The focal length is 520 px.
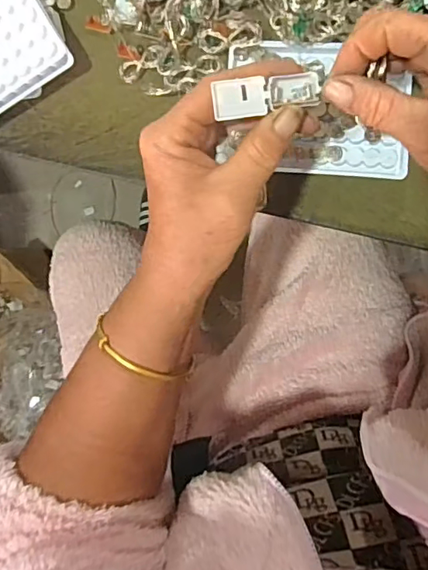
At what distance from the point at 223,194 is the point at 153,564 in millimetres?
218

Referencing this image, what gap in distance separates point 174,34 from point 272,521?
1.051 ft

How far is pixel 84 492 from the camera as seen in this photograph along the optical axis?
32.7 cm

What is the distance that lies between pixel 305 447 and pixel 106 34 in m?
0.35

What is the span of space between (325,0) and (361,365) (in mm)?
305

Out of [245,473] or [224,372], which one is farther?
[224,372]

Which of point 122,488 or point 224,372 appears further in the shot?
point 224,372

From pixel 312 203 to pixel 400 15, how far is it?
0.499 ft

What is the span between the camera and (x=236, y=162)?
0.841 feet

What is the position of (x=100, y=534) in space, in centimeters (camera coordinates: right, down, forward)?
(-5.9, 13.3, 32.2)

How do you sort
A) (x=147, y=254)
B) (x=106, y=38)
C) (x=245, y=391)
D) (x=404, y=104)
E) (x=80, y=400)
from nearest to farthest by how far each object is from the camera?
(x=404, y=104)
(x=147, y=254)
(x=80, y=400)
(x=106, y=38)
(x=245, y=391)

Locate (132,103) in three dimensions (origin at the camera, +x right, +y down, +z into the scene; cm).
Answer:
(-6.0, -13.6, 38.3)

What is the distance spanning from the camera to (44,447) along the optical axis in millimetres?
333

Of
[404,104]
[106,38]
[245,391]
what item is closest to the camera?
[404,104]

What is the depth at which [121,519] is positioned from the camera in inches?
13.24

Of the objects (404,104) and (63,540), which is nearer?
(404,104)

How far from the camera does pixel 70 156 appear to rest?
1.303ft

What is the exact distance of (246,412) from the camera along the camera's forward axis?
486 millimetres

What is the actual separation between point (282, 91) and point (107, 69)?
0.18m

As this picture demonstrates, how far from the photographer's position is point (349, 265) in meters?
0.50

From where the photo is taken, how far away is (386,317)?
1.586 ft

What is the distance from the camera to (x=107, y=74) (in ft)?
1.27

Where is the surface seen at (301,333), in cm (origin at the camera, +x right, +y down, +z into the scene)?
(8.3, 4.3, 49.1)
